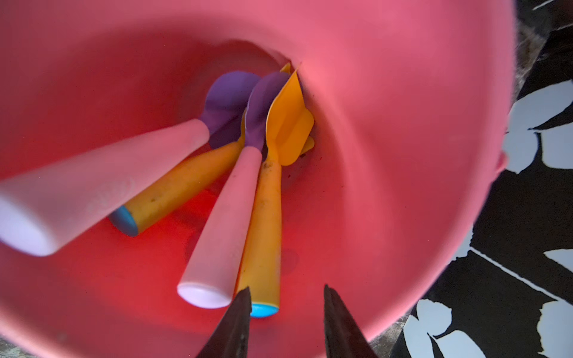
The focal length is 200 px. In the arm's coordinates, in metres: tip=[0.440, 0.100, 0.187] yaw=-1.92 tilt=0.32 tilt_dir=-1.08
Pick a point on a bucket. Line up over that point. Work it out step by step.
Bucket: at (116, 308)
Where the gripper would land: (279, 278)
Offset right in the image ~ -0.077 m
Offset up in the image ~ -0.004 m
Image right, in the arm's axes = (cos(yaw), sin(yaw)) = (cos(-1.92), sin(-1.92)) = (-0.342, -0.940)
Image up, in the arm's axes = (-sin(yaw), cos(yaw)) = (0.940, -0.342)
Move = offset right * image right + offset up * image up = -0.077 * (-0.342, -0.940) + (-0.004) * (0.940, -0.342) = (0.023, 0.074) m
Target = tip + move = (0.440, 0.100) + (0.023, 0.074) = (0.463, 0.174) m
Length of the move = sqrt(0.023**2 + 0.074**2) = 0.077 m
Lined up before moving (within 0.02 m)? 0.077 >= 0.02, so no
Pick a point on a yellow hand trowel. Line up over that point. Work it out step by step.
Yellow hand trowel: at (289, 118)
Where the gripper would land: (279, 278)
Offset right in the image ~ 0.021 m
Offset up in the image ~ 0.082 m
Image right, in the arm's axes = (cos(yaw), sin(yaw)) = (cos(-1.92), sin(-1.92)) = (-0.342, -0.940)
Image up, in the arm's axes = (-sin(yaw), cos(yaw)) = (0.940, -0.342)
Move = offset right * image right + offset up * image up = 0.021 * (-0.342, -0.940) + 0.082 * (0.940, -0.342) = (0.070, -0.048) m
Target = tip + move = (0.440, 0.100) + (0.070, -0.048) = (0.510, 0.052) m
Length of the move = sqrt(0.070**2 + (-0.048)**2) = 0.085 m
Lined up before moving (within 0.02 m)? 0.085 >= 0.02, so no
